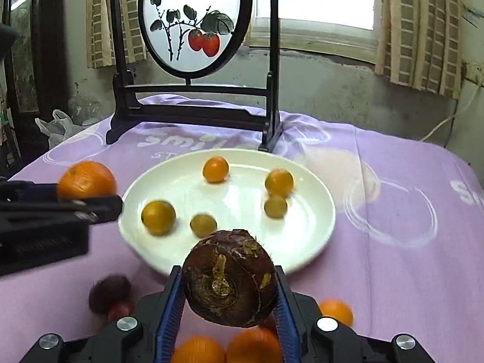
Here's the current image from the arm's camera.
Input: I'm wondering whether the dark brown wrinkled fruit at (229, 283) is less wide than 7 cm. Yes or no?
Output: yes
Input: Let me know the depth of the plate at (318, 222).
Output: Maybe 30.2 cm.
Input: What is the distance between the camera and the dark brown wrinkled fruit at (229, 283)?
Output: It's roughly 9.8 cm from the lens.
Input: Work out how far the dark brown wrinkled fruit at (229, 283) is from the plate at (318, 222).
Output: I get 22.9 cm.
